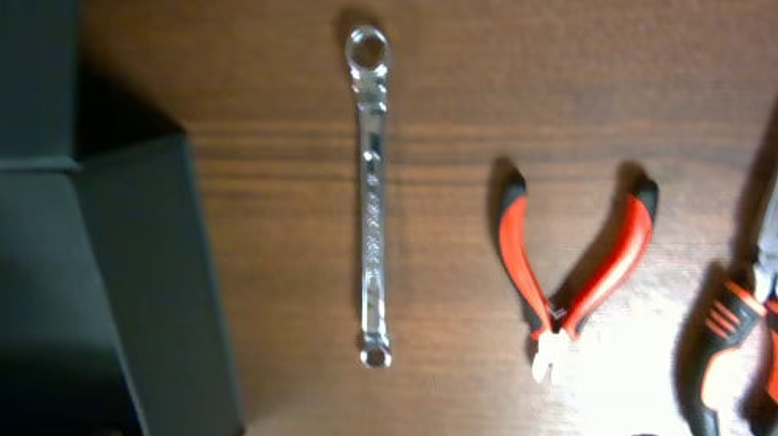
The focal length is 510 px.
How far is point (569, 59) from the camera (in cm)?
20.9
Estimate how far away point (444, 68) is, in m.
0.22
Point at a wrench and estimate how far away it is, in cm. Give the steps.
Position in the image: (372, 195)
Endpoints: (367, 25), (369, 365)
Size in the image = sqrt((369 - 367)^2 + (365 - 25)^2) = 340 px
Actual size ≈ 16.5 cm
Depth = focal length * actual size / size in the image = 510 * 16.5 / 340 = 24.8 cm
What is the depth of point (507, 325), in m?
0.26
